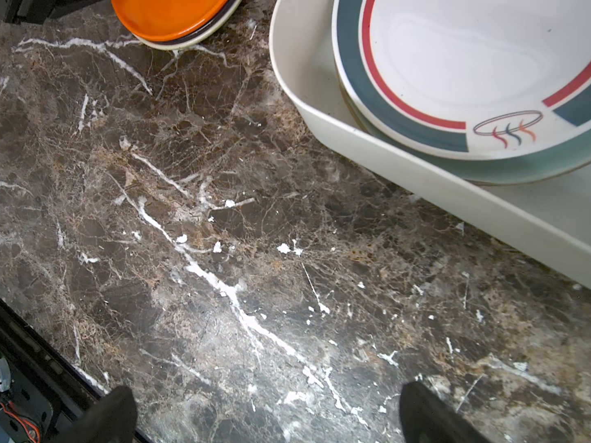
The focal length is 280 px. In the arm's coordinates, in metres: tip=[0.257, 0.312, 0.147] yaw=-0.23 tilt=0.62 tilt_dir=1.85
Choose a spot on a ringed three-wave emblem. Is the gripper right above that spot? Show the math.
Ringed three-wave emblem: at (508, 129)
Where the gripper would land: (321, 319)
Offset right in the image ≈ 0.116 m
Offset up in the image ≈ 0.116 m
Image right, in the arm's axes = (cos(yaw), sin(yaw)) = (cos(-0.23), sin(-0.23)) = (0.974, -0.228)
Image up, in the arm's axes = (-sin(yaw), cos(yaw)) = (0.228, 0.974)
Move = offset right × image right + offset up × image up = 0.116 × (0.974, -0.228) + 0.116 × (0.228, 0.974) = (0.139, 0.087) m
Goal = tip + move = (0.257, 0.312) + (0.139, 0.087) = (0.396, 0.399) m
Distance to move = √(0.139² + 0.087²) = 0.164 m
Lined up (within 0.02 m)? 0.164 ≥ 0.02, so no
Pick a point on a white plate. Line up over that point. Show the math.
White plate: at (471, 63)
Where the gripper would land: (321, 319)
Offset right in the image ≈ 0.101 m
Offset up in the image ≈ 0.160 m
Image right, in the arm's axes = (cos(yaw), sin(yaw)) = (cos(-0.23), sin(-0.23)) = (0.974, -0.228)
Image up, in the arm's axes = (-sin(yaw), cos(yaw)) = (0.228, 0.974)
Move = offset right × image right + offset up × image up = 0.101 × (0.974, -0.228) + 0.160 × (0.228, 0.974) = (0.135, 0.133) m
Goal = tip + move = (0.257, 0.312) + (0.135, 0.133) = (0.392, 0.445) m
Distance to move = √(0.135² + 0.133²) = 0.190 m
Already lined up (within 0.02 m)? 0.190 ≥ 0.02, so no
